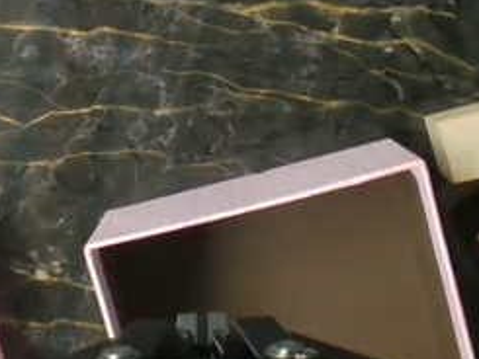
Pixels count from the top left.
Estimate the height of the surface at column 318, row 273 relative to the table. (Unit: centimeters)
0.0 cm
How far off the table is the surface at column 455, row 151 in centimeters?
2.9 cm
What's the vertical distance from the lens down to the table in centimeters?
43.2 cm
